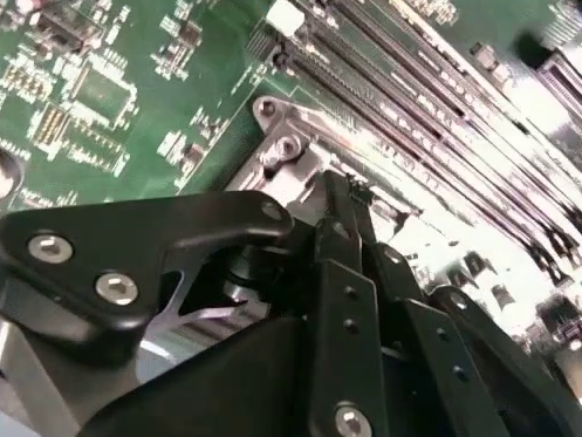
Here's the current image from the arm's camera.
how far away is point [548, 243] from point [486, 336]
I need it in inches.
about 4.0 in
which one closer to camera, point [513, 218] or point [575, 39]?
point [575, 39]
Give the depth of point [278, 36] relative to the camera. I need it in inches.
about 5.1 in
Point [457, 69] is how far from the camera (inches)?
about 5.9 in
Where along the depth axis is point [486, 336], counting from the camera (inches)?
about 4.1 in
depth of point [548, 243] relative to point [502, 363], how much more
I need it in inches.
about 3.4 in
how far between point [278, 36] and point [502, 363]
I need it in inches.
about 4.0 in
